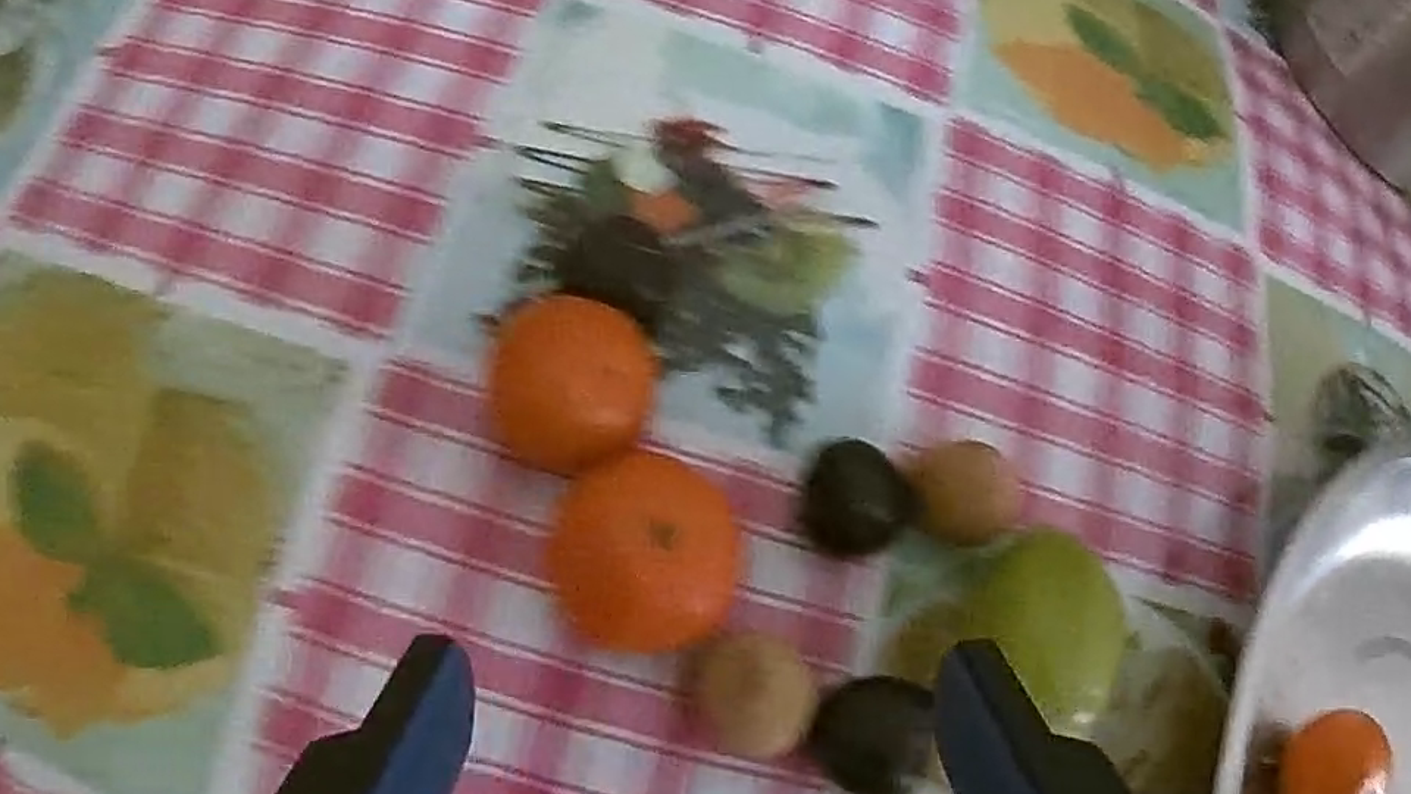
> In the camera image, which one lacks the other on its right side: the small brown fruit at (748, 680) or the steel kettle? Return JSON.
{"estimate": "the steel kettle"}
> Were the two exactly the same model, which would appear tinier in this gripper's view, the orange at (643, 547) or the steel kettle? Return JSON.
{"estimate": "the steel kettle"}
> Using screen coordinates where y increases downward, is the dy needed to move a cursor from the orange at (643, 547) to the small brown fruit at (748, 680) negative or positive? Return JSON.
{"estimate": "positive"}
> To approach the steel kettle from the side facing the small brown fruit at (748, 680), do I come in from the left or right, in the camera view? Return JSON.
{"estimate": "left"}
> In a depth map from this camera where larger values mean farther, would the small brown fruit at (748, 680) have a smaller value than the steel kettle? Return JSON.
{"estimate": "yes"}
